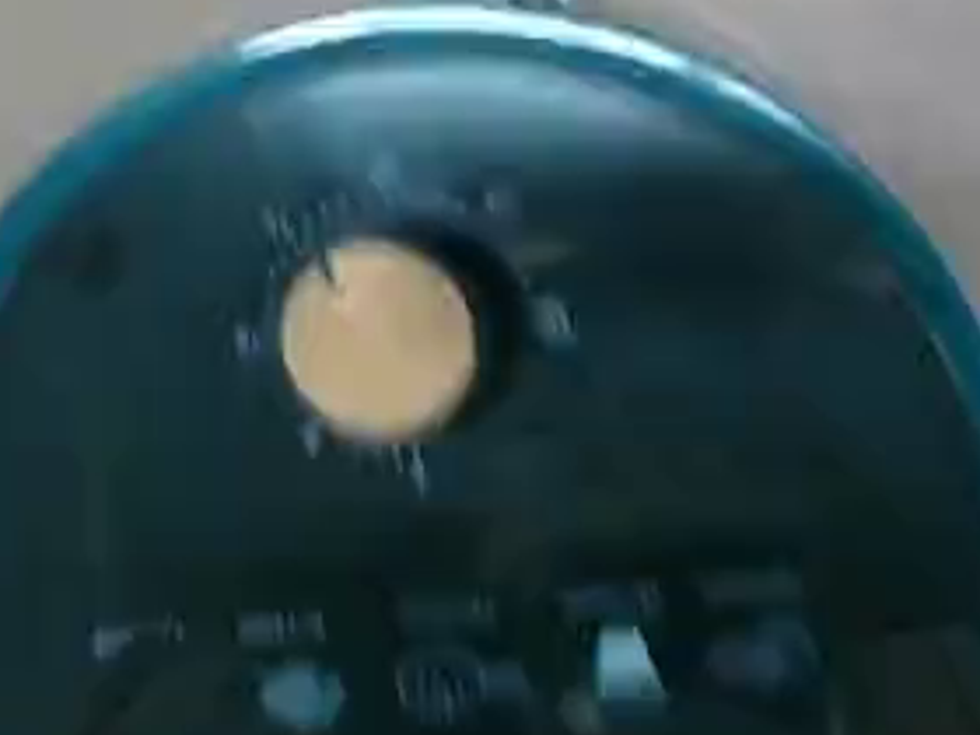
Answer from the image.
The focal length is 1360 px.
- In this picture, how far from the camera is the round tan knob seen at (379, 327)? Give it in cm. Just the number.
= 21.0
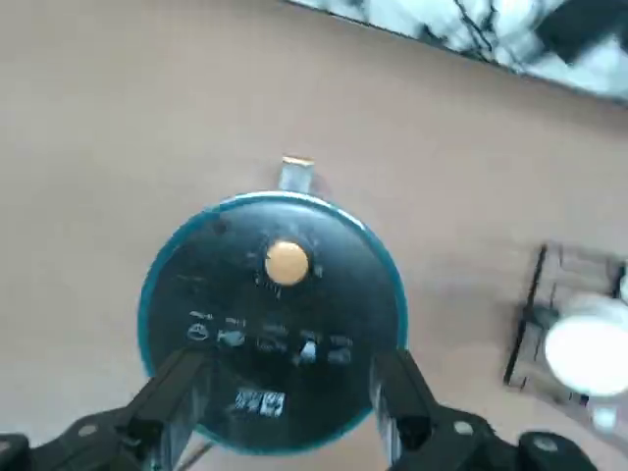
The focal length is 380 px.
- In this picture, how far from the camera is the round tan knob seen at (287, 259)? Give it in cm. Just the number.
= 26.8
